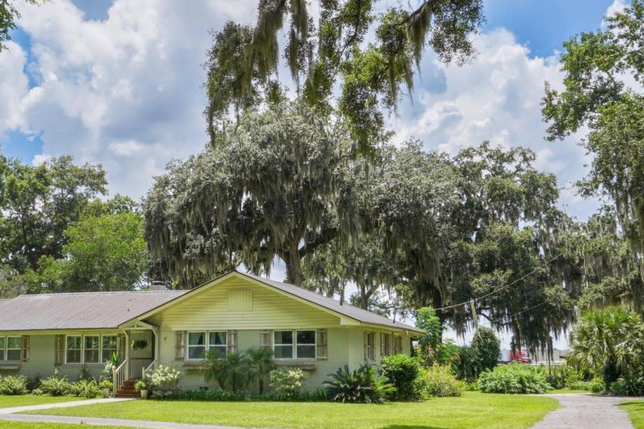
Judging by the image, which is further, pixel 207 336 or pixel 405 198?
pixel 405 198

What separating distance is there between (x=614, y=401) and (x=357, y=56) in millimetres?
16177

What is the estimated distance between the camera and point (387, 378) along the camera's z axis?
22.0 m

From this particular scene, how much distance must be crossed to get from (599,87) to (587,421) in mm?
14932

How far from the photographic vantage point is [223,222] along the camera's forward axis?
2913 centimetres

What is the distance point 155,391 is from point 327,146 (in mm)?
13013

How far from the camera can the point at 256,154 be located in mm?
28590

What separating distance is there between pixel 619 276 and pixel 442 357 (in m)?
9.07

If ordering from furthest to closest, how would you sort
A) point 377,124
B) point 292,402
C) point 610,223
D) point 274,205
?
point 274,205, point 610,223, point 292,402, point 377,124

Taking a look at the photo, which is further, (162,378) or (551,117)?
(551,117)

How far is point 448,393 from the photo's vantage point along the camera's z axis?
25.4 meters

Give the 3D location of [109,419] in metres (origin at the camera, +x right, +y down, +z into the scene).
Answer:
(-5.01, 4.83, 14.74)

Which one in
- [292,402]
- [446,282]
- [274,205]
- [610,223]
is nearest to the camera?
[292,402]

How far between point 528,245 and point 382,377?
18.8 metres

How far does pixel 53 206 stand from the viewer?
1932 inches

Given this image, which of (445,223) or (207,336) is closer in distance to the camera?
(207,336)

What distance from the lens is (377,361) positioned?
24577 millimetres

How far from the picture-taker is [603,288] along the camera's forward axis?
1196 inches

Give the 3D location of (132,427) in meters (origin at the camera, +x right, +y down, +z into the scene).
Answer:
(-3.91, 4.39, 12.94)

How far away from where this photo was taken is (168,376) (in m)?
22.3

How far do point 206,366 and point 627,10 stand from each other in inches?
798

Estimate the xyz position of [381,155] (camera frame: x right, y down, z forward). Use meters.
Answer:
(2.94, -2.95, 31.97)

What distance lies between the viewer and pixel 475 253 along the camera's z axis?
3651cm
